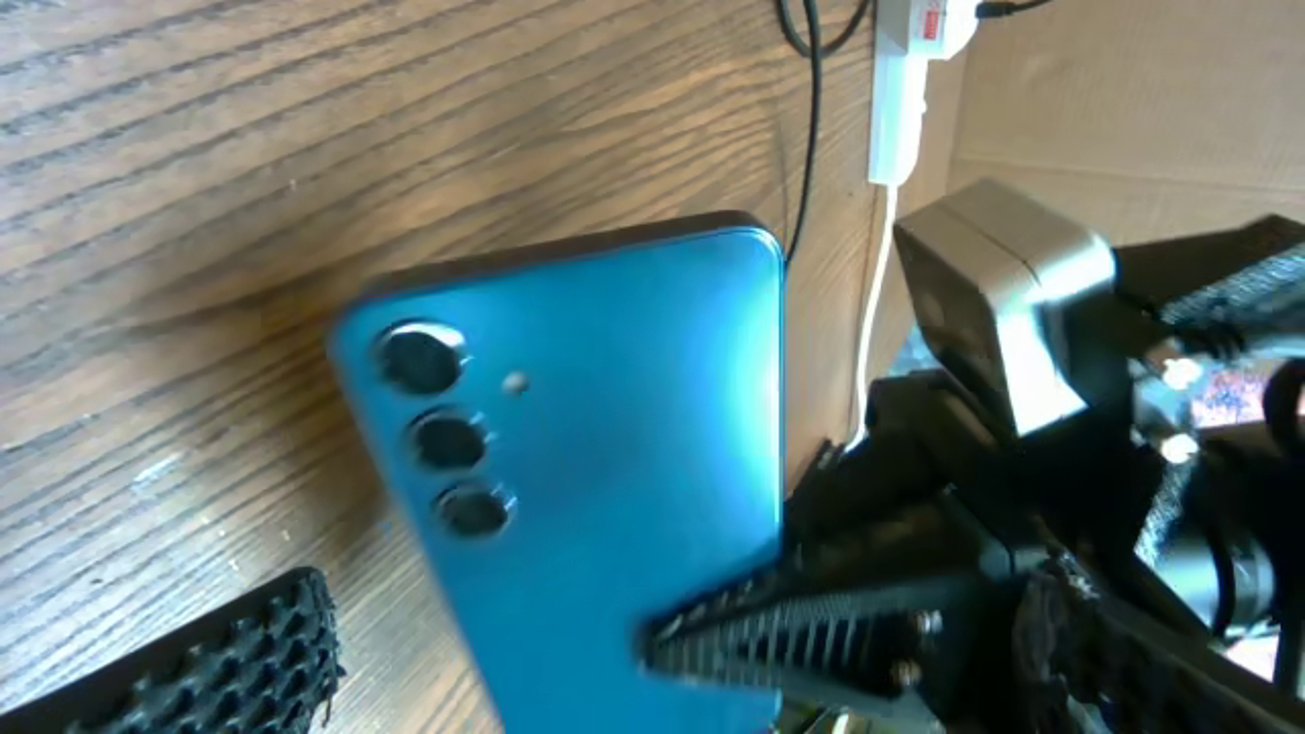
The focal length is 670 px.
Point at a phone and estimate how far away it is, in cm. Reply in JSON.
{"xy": [559, 368], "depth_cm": 11.2}
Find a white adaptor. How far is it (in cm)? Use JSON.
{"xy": [945, 33], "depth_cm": 42.8}
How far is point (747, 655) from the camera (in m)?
0.16
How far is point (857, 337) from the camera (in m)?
0.62
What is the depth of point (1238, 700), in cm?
6.1
